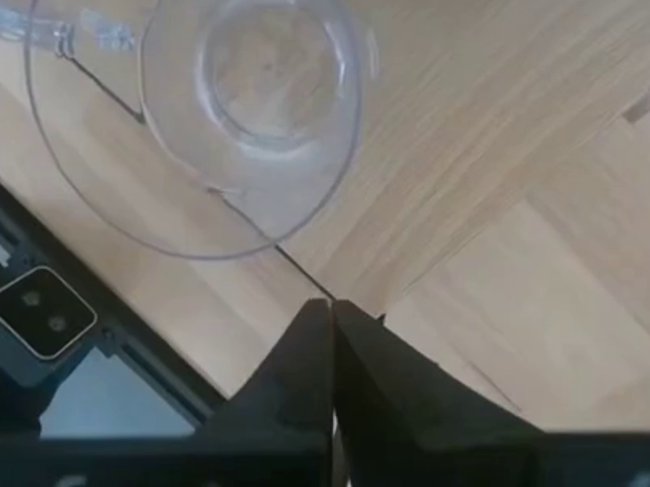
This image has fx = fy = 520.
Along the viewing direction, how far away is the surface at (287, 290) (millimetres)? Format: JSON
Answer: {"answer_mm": 260}
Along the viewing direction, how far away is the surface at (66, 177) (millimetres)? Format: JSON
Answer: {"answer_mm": 261}
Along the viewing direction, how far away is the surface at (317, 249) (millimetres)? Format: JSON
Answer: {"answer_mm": 205}
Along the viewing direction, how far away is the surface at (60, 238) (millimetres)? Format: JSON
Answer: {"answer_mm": 275}
